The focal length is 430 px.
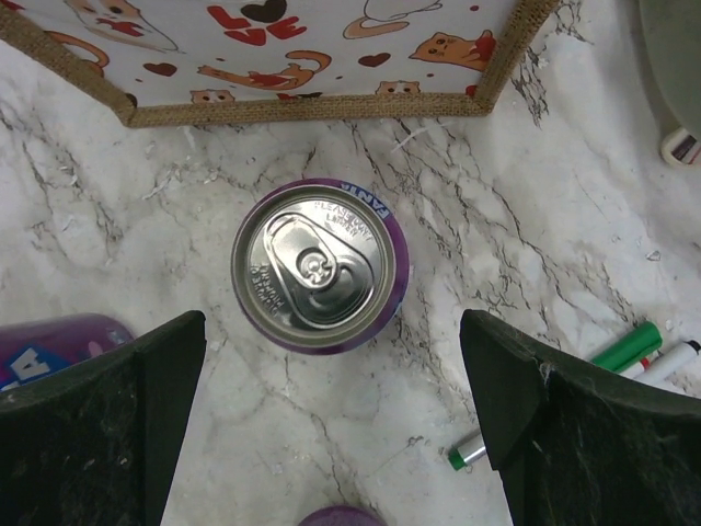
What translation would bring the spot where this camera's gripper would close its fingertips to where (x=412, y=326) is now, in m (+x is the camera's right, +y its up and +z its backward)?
(0.042, -0.018, -0.106)

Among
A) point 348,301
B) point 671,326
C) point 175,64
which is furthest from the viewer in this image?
point 671,326

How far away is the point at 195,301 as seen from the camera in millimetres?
259

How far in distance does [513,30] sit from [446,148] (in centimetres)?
8.4

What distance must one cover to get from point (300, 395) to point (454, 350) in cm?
9.5

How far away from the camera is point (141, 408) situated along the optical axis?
0.101 meters

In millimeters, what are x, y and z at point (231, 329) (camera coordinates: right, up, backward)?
(-72, -38, -258)

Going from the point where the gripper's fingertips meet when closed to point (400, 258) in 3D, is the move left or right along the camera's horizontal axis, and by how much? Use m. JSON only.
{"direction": "right", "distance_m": 0.023}

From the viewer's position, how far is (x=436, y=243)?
25.5 cm

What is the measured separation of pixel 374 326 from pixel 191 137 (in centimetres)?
18.3

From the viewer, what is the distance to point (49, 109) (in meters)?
0.262

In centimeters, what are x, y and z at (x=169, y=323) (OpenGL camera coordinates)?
(-5.4, -1.7, -12.7)

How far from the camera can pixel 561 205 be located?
253 mm

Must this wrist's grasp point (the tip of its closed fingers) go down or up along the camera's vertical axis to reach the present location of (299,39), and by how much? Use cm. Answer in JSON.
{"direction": "up", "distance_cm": 10.7}

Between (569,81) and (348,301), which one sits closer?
(348,301)

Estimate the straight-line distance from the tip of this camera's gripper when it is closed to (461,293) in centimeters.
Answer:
12.7

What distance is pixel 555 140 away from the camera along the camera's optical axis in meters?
0.253

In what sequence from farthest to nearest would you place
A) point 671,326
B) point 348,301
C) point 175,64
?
point 671,326
point 175,64
point 348,301

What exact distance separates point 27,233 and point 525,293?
0.996 ft

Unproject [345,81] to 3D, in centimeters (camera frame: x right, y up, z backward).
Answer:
(-0.4, 9.8, -22.9)

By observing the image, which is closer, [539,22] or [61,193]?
[539,22]

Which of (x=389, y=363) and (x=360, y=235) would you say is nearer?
(x=360, y=235)

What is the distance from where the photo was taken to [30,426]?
65 millimetres

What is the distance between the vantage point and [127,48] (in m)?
0.191

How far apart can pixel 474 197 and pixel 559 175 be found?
0.169 feet

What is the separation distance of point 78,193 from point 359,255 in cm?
21.1

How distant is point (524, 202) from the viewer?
253mm
